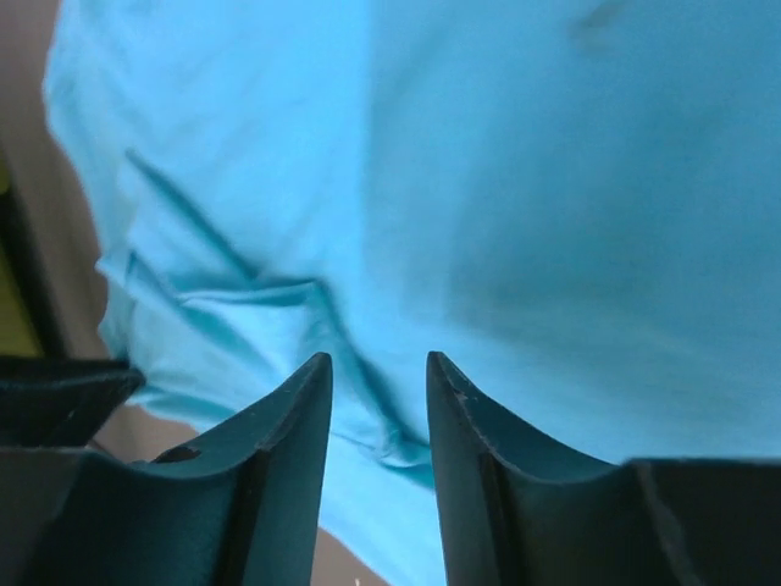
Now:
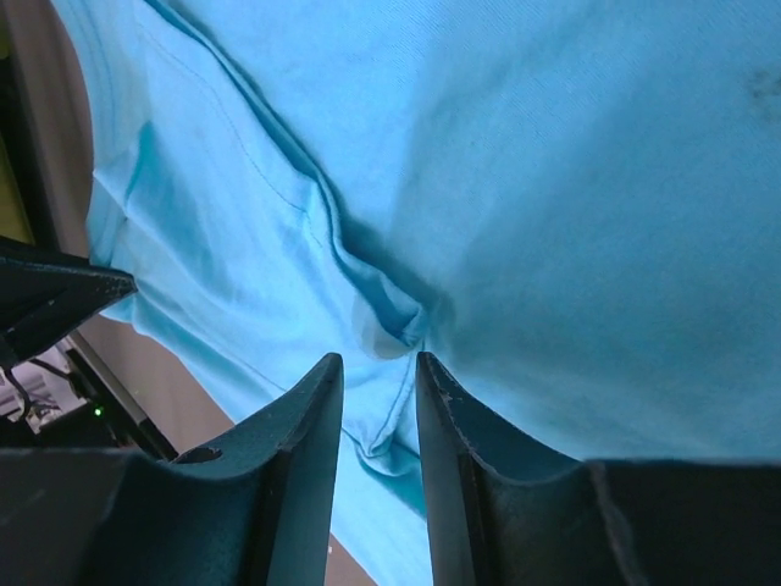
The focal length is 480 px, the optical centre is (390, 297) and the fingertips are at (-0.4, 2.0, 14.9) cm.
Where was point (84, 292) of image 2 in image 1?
[99, 396]
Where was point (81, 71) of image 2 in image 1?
[76, 174]
